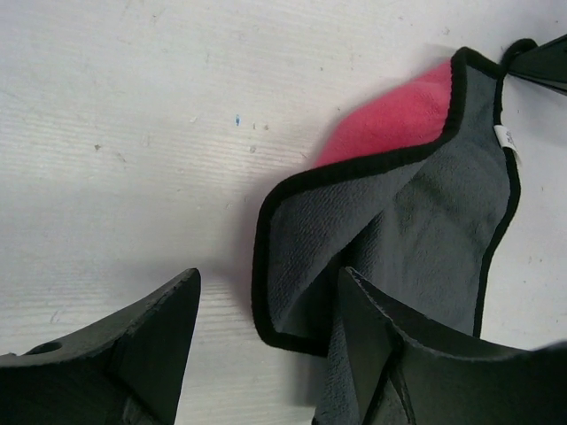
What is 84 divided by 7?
84 divided by 7 is 12.
How far off is pixel x=207, y=376 from whoever took this picture, in centimetres? Round it. Return JSON.
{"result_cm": 21}
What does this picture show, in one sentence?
It shows a crumpled grey and pink cloth with black trim on a light surface, with black gripper fingers close to it.
Let me check the distance from pixel x=512, y=274 to the small white tag located at x=505, y=137. Use centimetres. Round it. Return JSON.
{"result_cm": 12}
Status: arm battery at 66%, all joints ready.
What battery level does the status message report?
66%
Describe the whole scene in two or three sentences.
A dark grey piece of fabric with black edging lies partly folded on a pale, speckled surface, with a pink area showing along one side. Black gripper fingers come in from the bottom of the view. Another dark gripper-like part touches the fabric near the top right.
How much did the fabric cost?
I can't tell from the photo.
